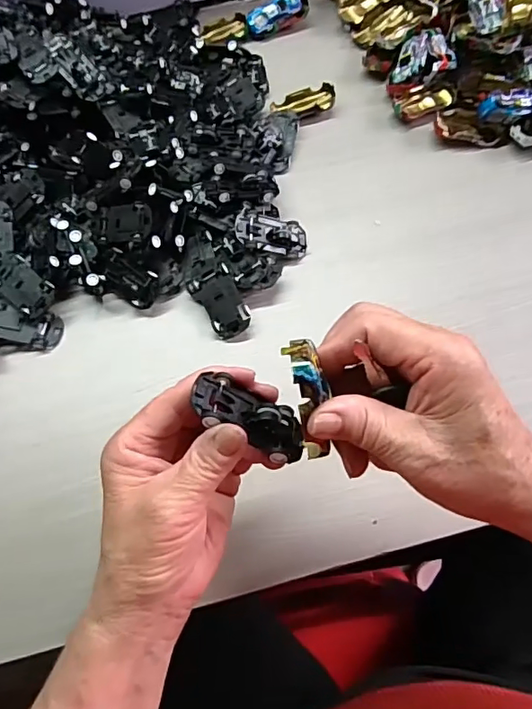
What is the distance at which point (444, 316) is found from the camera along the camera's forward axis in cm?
40.7

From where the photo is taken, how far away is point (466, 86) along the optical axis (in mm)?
474

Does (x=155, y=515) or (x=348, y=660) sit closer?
(x=155, y=515)

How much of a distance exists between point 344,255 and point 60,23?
0.341m

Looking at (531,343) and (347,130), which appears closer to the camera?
(531,343)

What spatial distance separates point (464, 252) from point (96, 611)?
1.205 feet

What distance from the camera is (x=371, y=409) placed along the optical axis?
23.2 cm

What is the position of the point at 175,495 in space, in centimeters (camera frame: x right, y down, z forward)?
(-4.2, 6.5, 24.3)

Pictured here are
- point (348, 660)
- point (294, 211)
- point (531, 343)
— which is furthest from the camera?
point (348, 660)

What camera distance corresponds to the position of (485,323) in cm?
40.3

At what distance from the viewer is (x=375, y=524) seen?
0.350m

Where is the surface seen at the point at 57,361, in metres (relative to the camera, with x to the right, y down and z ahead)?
(-0.164, 0.005, 0.404)

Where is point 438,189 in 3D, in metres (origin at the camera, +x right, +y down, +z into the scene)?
(0.153, -0.147, 0.452)

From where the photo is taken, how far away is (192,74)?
48.0 centimetres

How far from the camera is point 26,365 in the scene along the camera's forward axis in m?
0.402

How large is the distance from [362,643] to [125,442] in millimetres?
388

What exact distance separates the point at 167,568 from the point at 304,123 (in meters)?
0.404

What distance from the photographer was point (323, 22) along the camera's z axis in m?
0.550

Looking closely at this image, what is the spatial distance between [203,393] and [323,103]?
0.361 m

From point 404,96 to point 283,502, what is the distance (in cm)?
39.3

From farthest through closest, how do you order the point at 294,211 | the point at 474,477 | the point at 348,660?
the point at 348,660 → the point at 294,211 → the point at 474,477

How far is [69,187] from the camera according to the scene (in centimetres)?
45.2
